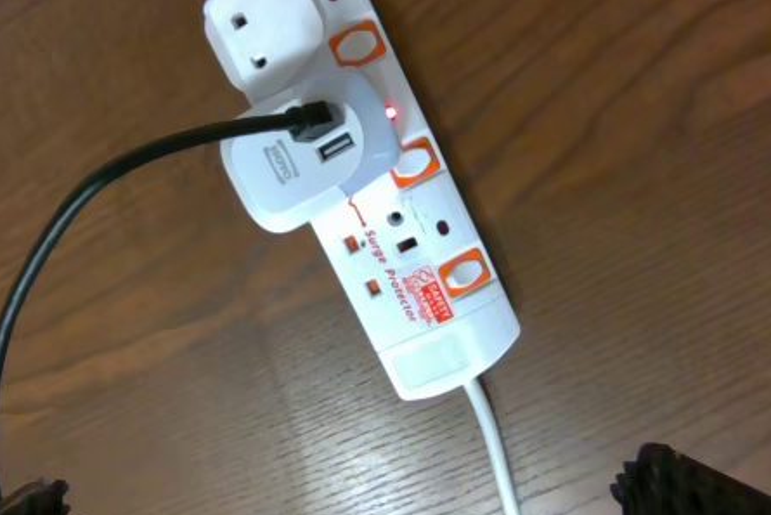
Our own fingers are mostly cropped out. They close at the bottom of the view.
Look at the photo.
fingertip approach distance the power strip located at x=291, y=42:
0.19 m
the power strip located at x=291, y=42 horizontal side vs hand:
left
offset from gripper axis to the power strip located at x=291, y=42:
0.01 m left, then 0.07 m up
